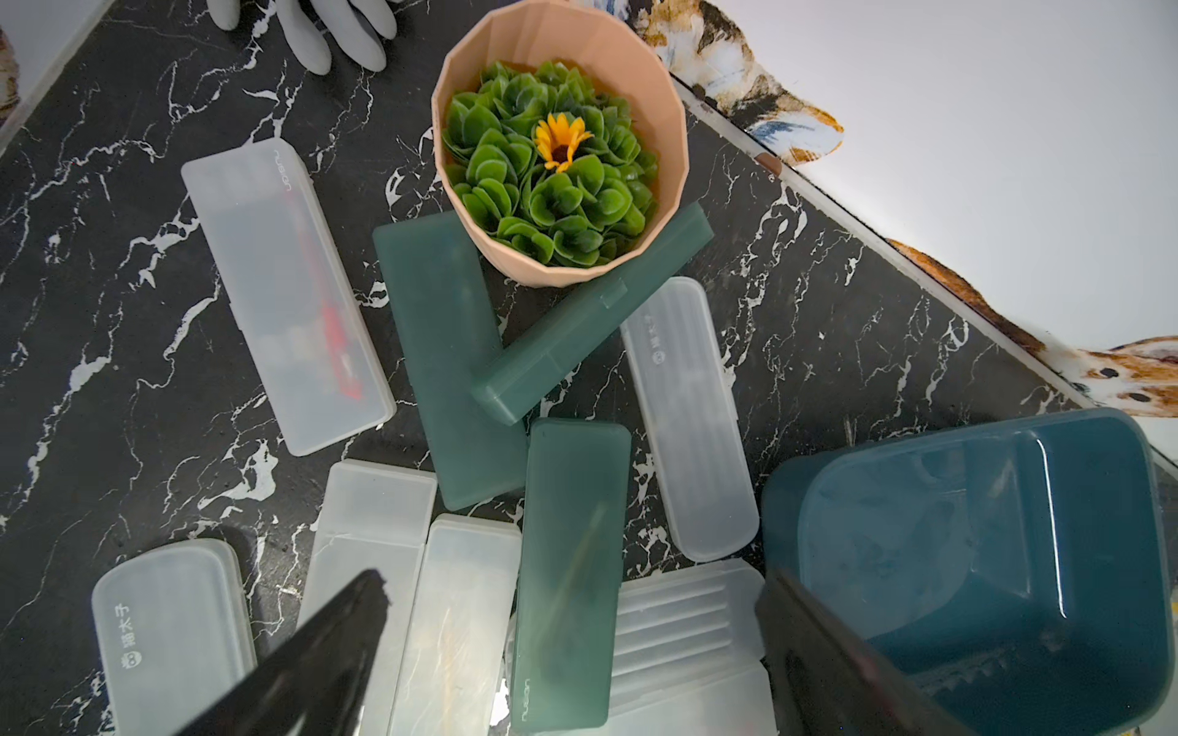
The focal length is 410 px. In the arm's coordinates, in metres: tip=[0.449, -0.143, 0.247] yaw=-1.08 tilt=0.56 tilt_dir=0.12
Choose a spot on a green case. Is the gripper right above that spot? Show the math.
Green case: pixel (578, 458)
Spot straight below the gripper: (511, 447)
Error right in the picture ≈ 0.041 m
Error up in the picture ≈ -0.002 m
Picture right, in the arm's axes = (cos(yaw), sin(yaw)) = (cos(-1.08), sin(-1.08)) = (0.471, -0.882)
Picture up, in the arm's axes = (-sin(yaw), cos(yaw)) = (0.882, 0.471)
Move = error right · picture right + error up · picture up = 0.041 · (0.471, -0.882) + (-0.002) · (0.882, 0.471) = (0.018, -0.037) m
Goal = tip + move = (0.449, -0.143) + (0.018, -0.037) = (0.467, -0.180) m
Distance to move = √(0.018² + (-0.037)²) = 0.041 m
Lined up (within 0.02 m)? 0.041 ≥ 0.02, so no
